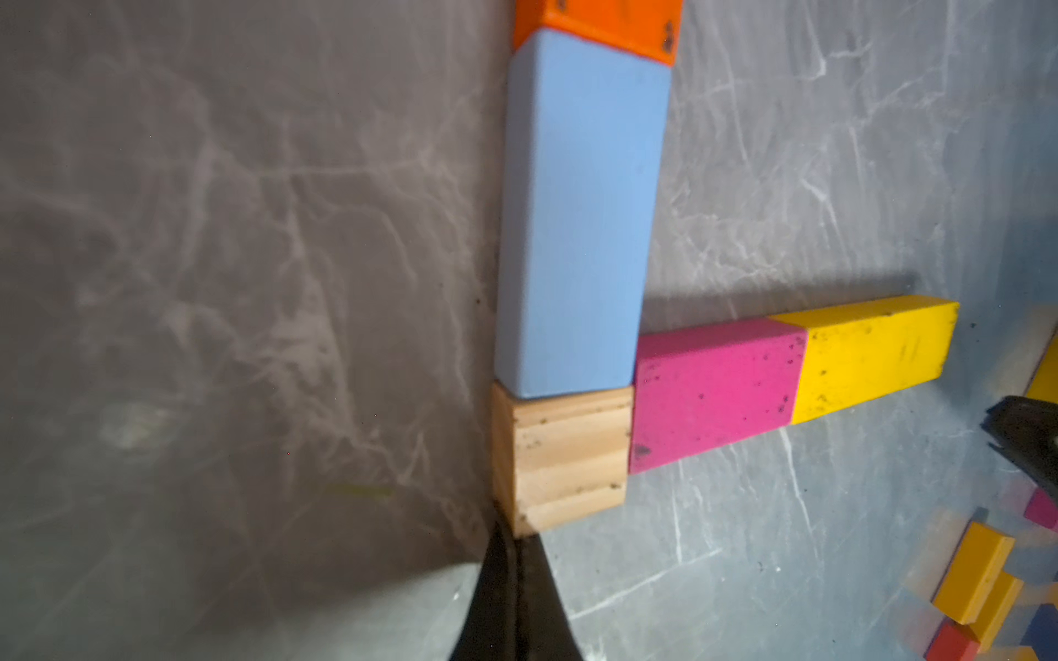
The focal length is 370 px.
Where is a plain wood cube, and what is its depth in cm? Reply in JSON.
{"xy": [560, 439], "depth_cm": 7.9}
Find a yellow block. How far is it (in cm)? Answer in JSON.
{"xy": [876, 350], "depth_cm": 12.2}
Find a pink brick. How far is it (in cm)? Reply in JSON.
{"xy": [718, 377], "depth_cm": 9.5}
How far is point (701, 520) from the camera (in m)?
0.13
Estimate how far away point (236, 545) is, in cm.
7.2
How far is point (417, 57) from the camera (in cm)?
6.6
